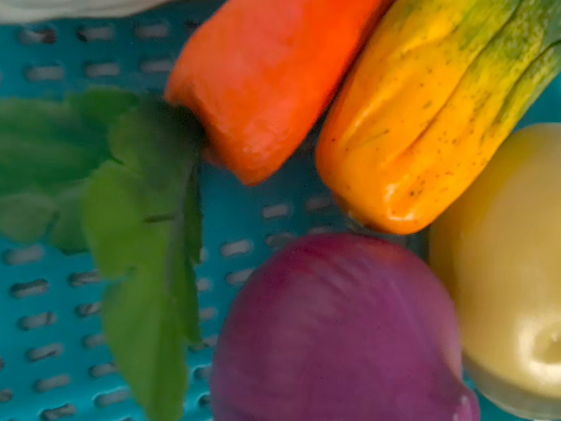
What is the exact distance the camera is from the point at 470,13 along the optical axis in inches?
4.19

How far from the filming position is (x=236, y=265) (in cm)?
13.2

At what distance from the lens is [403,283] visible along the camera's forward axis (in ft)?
0.319

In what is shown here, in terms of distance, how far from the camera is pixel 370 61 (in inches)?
4.26

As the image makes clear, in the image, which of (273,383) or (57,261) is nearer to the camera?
(273,383)

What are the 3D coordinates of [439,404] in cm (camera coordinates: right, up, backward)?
(3.5, -4.0, -8.7)

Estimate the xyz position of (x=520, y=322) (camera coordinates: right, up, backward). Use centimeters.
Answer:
(6.6, -2.9, -11.1)

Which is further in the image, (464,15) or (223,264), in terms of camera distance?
(223,264)

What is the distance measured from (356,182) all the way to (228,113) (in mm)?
37

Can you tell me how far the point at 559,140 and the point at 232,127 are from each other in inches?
3.66

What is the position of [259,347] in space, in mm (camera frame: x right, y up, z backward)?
(-5, -29, -91)

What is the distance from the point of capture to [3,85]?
115 mm

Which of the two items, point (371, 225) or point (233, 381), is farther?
point (371, 225)

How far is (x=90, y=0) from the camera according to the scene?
3.73 inches

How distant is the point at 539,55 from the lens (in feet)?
0.372

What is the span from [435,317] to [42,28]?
0.125 metres

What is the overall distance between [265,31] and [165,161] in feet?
0.128

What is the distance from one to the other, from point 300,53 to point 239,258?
6.0 cm

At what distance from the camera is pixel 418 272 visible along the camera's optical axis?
4.07 inches

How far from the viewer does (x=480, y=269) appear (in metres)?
0.117

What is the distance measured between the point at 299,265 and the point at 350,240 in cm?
1.6
